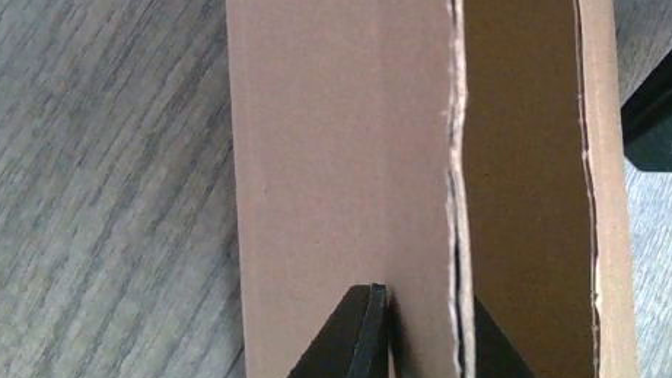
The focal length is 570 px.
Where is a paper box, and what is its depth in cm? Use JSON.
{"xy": [427, 129], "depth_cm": 8.1}
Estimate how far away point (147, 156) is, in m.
0.190
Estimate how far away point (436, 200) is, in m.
0.078
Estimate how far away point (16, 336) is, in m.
0.180
